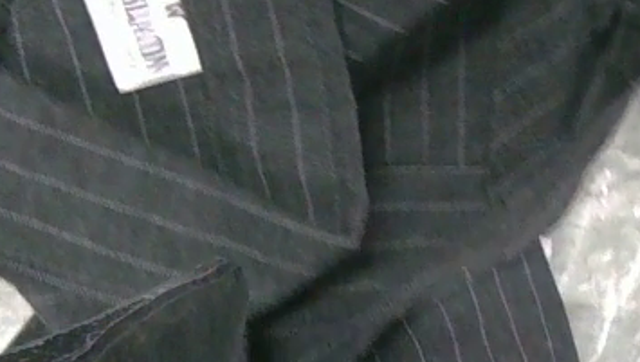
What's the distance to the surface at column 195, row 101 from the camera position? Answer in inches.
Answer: about 8.3 in
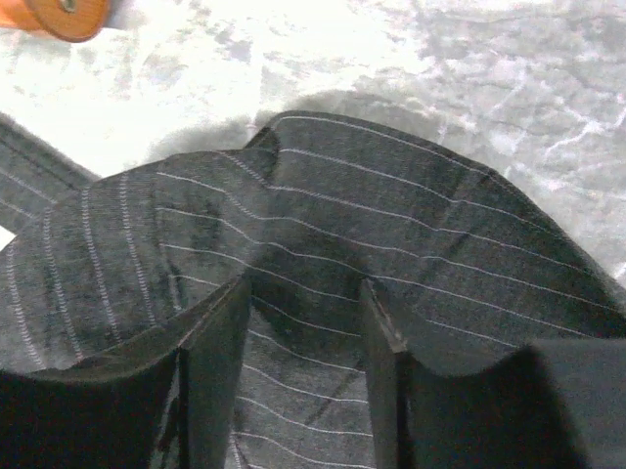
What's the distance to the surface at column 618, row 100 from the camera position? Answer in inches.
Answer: about 5.0 in
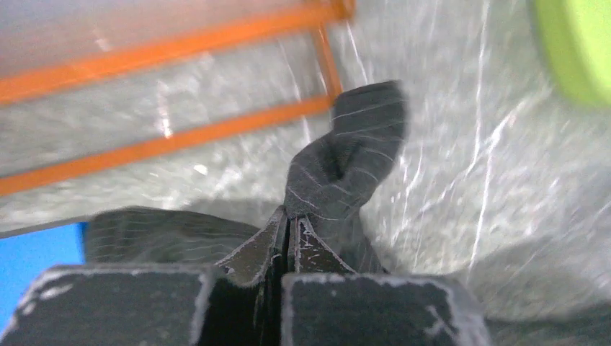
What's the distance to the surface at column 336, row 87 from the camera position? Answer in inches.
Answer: about 15.9 in
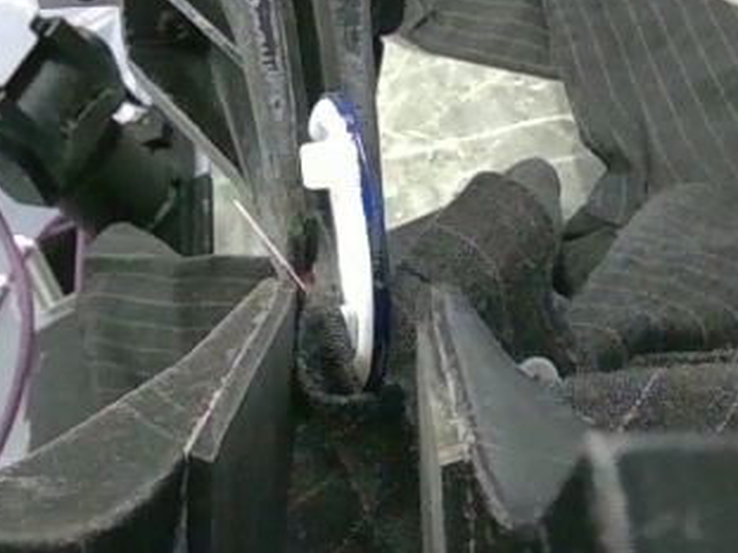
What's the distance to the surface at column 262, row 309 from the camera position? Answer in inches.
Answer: about 5.1 in
